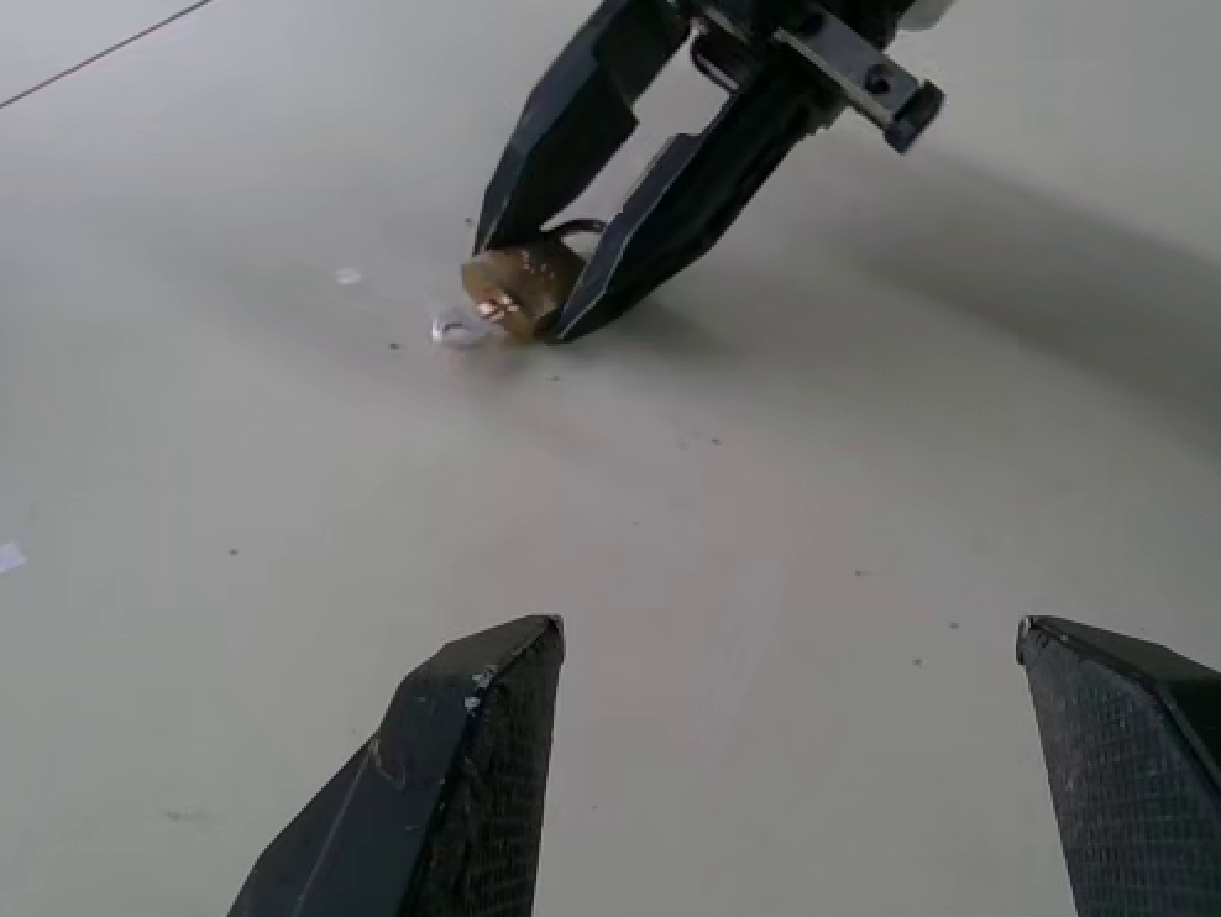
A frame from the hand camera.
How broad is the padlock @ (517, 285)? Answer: 2.3 cm
